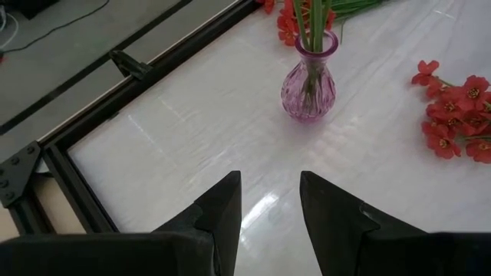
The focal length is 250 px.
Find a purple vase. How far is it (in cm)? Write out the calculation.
Pixel: (308, 89)
Edge pixels: (287, 75), (331, 77)
Apparent span = √((331 - 287)² + (77 - 75)²) = 44 px
Physical span ≈ 4.6 cm
Depth = focal length · physical span / apparent span = 250 · 4.6 / 44 = 26.1 cm
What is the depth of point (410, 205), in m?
0.25
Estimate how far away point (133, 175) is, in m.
0.30
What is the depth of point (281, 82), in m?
0.34
